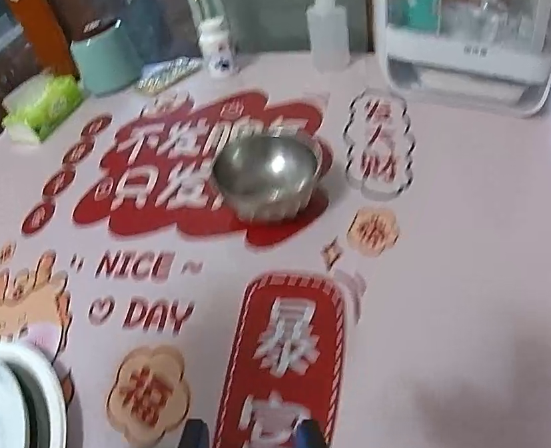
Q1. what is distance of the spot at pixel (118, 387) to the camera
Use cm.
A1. 32.8 centimetres.

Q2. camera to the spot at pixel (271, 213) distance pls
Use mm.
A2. 395 millimetres.

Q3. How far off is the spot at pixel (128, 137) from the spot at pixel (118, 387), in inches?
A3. 15.6 inches.

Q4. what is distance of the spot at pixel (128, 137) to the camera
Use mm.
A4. 591 millimetres.

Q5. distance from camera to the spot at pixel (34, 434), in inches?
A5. 11.0 inches.

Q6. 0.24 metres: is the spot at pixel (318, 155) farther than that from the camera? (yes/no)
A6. Yes.

